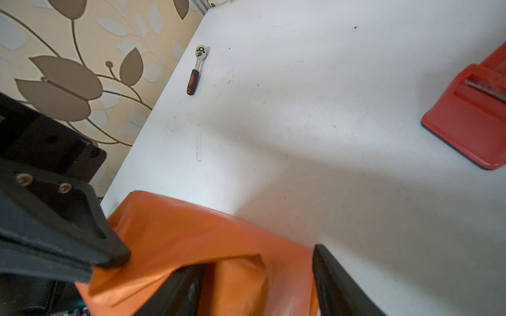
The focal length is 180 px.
In the wrist image, what vertical offset does the red tape dispenser have from the end effector's pointing axis?
up by 5 centimeters
Compute the lateral displacement of the red tape dispenser from the center of the fingertips.
right by 15 centimeters
if the hand moves 9 centimeters straight ahead, does it still fall short of the red tape dispenser
nope
